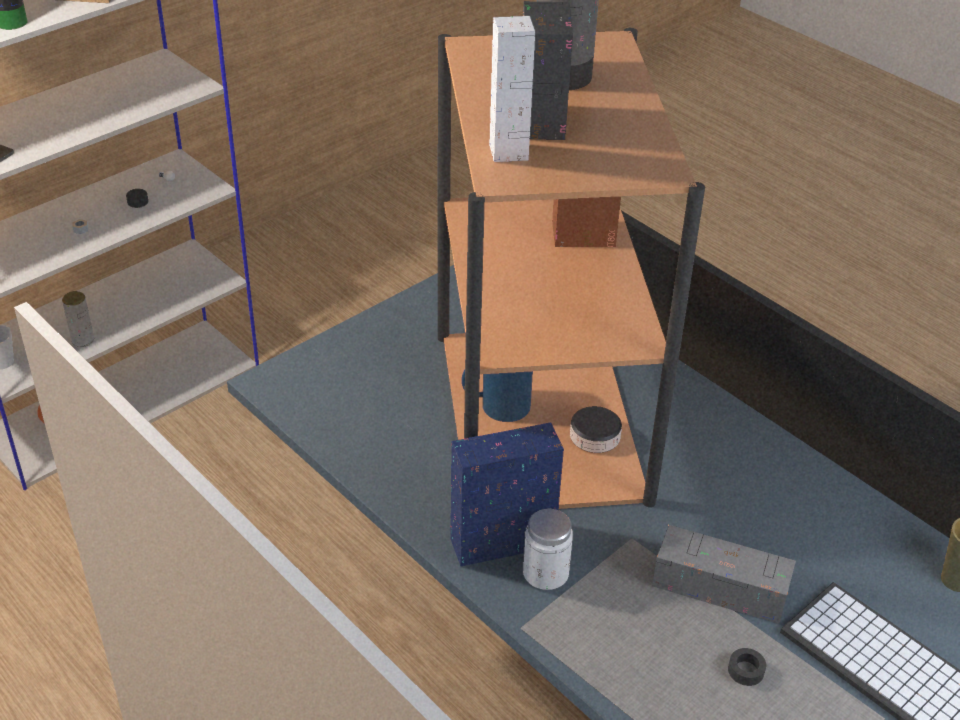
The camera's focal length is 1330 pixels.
What's the camera's distance to point (599, 701), in metres? Round it. Format: JSON
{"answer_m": 1.9}

is point (473, 630) nearer to camera compared to the box at (723, 573)
Format: JSON
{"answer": false}

How far back from the lens is point (620, 301), in metres? Round it. Format: JSON
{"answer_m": 2.0}

Answer this for the image: point (573, 207) closer to the camera than point (679, 235)? Format: JSON
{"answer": true}

